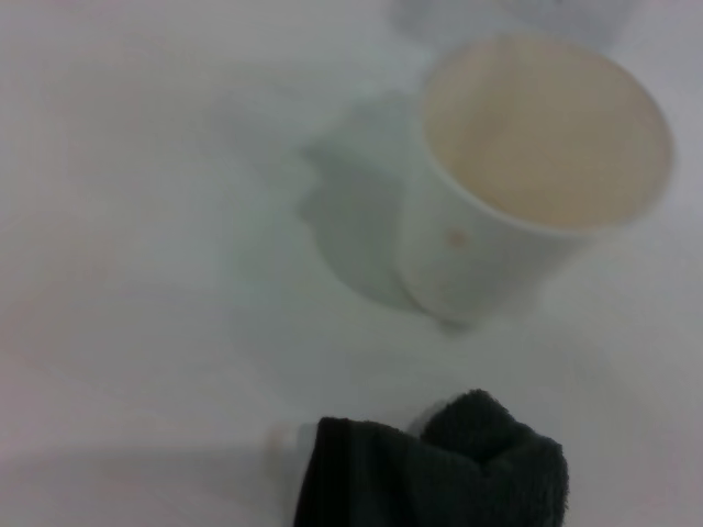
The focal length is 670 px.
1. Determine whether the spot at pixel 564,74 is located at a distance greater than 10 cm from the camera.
yes
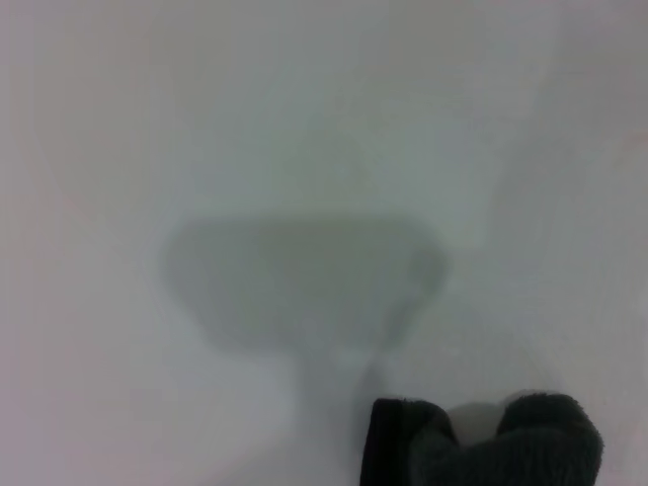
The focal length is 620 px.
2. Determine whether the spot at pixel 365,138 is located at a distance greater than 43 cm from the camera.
no
